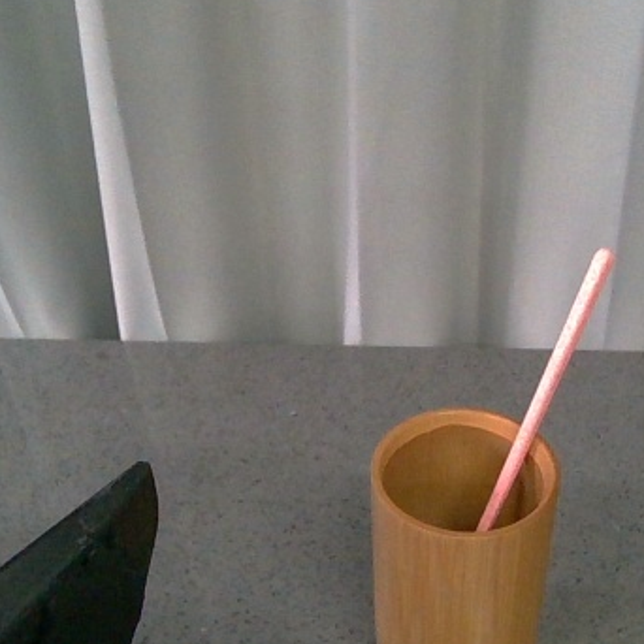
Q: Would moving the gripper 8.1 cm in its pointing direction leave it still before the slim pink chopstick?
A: yes
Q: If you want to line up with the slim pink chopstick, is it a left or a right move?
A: right
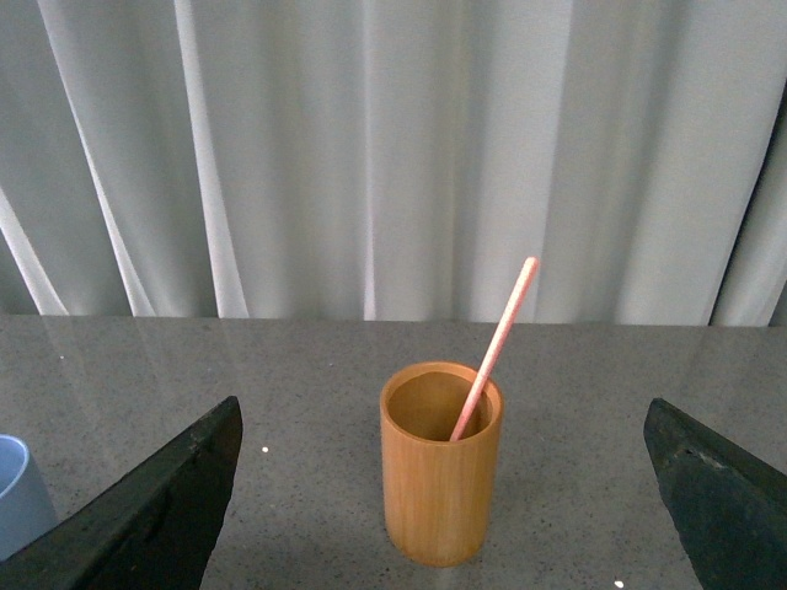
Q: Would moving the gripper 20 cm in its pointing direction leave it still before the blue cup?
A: no
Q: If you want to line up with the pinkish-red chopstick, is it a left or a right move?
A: right
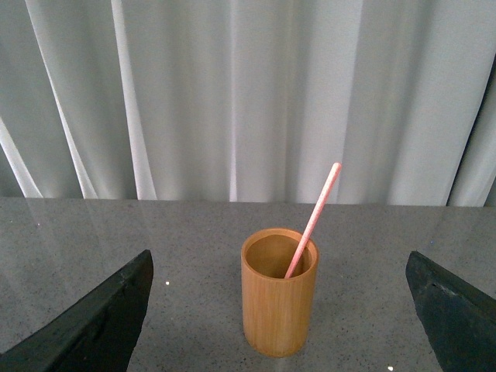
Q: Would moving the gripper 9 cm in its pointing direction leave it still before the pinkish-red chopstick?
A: yes
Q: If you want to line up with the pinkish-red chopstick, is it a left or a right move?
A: right
